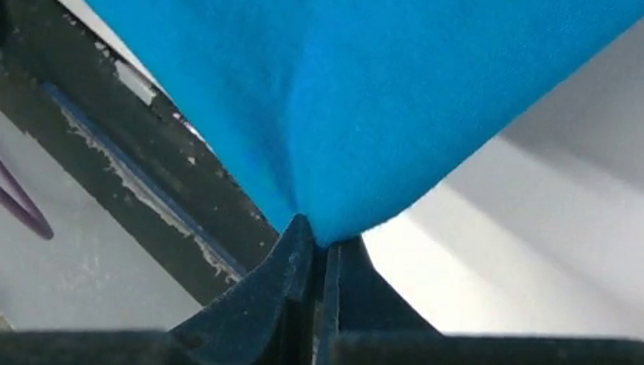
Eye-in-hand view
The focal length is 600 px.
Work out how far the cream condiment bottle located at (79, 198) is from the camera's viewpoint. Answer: There isn't a cream condiment bottle in this view.
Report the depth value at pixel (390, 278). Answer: Close to 244 mm.
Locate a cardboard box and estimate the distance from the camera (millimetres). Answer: I can't tell, because I don't see any cardboard box.
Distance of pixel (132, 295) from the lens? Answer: 423 mm from the camera.
